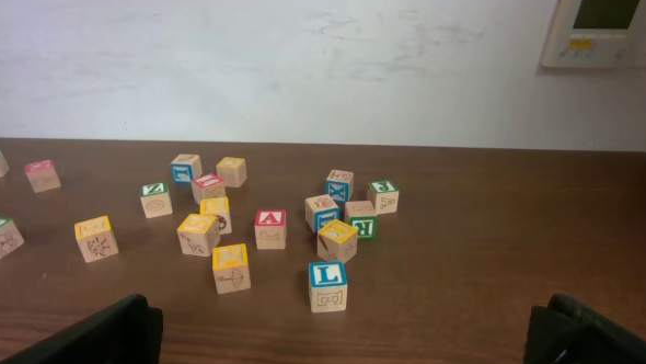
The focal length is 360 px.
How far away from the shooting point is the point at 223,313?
11.99 inches

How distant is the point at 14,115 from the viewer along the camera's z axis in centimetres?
62.6

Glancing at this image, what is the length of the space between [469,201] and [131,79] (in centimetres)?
56.3

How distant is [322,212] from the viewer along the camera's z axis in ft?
1.28

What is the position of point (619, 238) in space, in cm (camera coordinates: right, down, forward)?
(34.1, 6.5, 40.2)

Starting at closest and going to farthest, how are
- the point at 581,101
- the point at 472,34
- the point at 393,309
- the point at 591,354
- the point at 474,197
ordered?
the point at 591,354, the point at 393,309, the point at 474,197, the point at 472,34, the point at 581,101

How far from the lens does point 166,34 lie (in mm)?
559

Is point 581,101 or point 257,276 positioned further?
point 581,101

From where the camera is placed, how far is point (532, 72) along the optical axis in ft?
1.88

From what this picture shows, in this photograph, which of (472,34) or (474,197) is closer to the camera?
(474,197)

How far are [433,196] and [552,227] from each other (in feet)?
0.47

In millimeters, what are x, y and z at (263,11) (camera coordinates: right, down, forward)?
(-91, -259, 542)

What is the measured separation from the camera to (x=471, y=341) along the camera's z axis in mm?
281

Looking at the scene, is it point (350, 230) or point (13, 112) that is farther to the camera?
point (13, 112)

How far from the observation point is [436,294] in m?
0.32

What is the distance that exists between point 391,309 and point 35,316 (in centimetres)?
30.4

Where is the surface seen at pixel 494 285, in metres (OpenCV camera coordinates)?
(0.164, 0.099, 0.335)

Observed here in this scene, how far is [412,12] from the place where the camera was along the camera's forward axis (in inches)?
21.13

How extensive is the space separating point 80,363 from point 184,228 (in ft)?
1.02

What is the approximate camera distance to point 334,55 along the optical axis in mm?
569

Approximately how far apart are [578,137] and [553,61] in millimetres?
154

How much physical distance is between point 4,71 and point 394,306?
0.72 meters

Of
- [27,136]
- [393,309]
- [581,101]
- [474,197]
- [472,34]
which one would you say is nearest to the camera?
[393,309]
